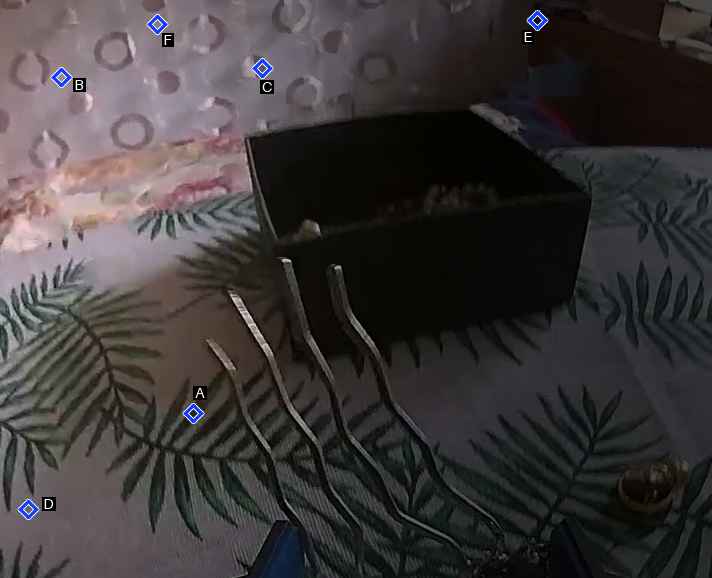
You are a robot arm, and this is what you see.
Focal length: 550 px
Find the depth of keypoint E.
2.02 m.
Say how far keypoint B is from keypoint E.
1.83 m.
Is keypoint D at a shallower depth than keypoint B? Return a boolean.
True
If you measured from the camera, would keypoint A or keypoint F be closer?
Keypoint A.
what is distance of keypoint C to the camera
1.95 m.
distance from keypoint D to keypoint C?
2.02 m.
